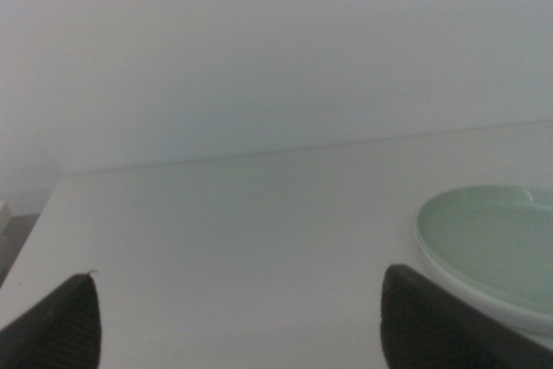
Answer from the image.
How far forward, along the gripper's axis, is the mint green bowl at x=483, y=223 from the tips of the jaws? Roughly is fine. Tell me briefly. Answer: 30 cm more.
